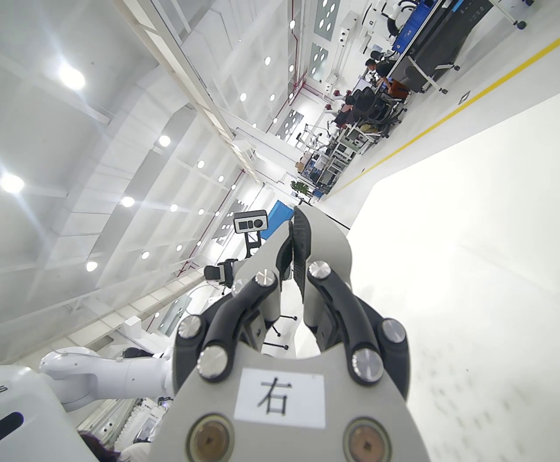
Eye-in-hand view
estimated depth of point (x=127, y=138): 3.0 m
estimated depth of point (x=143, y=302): 5.1 m
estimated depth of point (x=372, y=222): 0.6 m
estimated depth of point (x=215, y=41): 3.6 m
